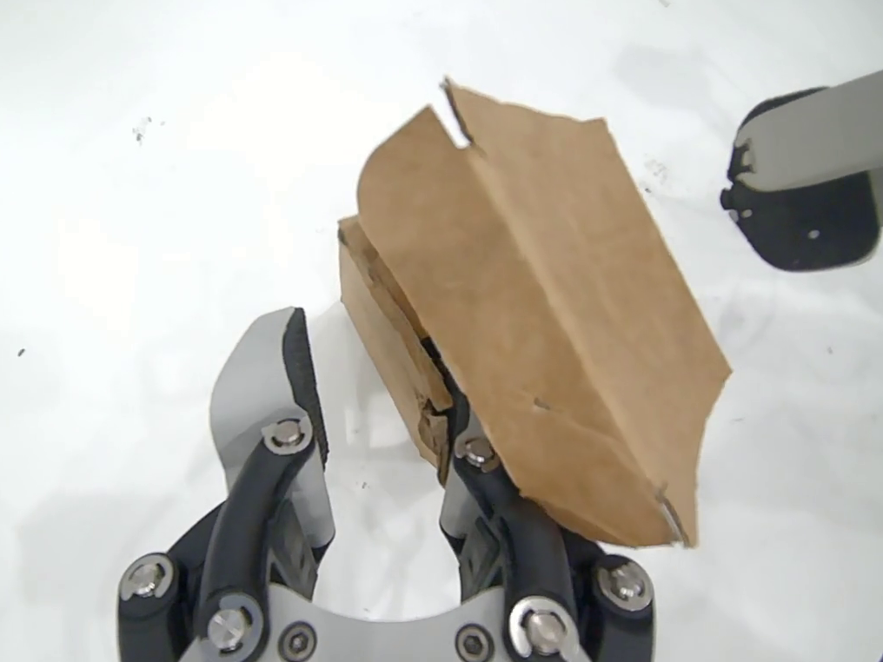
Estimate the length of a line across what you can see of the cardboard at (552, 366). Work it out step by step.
Real span ≈ 7.8 cm
Endpoints: (422, 111), (643, 545)
Span in the image = √((643 − 422)² + (545 − 111)²) = 487 px
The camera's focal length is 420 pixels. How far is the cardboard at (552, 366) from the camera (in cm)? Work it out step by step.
Distance from the camera = focal length × real span ÷ span in the image = 420 × 7.8 ÷ 487 = 6.7 cm
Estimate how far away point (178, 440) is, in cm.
16.9
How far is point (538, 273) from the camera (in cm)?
6.5
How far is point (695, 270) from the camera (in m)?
0.217
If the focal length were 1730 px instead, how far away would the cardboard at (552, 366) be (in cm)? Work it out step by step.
Distance from the camera = focal length × real span ÷ span in the image = 1730 × 7.8 ÷ 487 = 27.7 cm
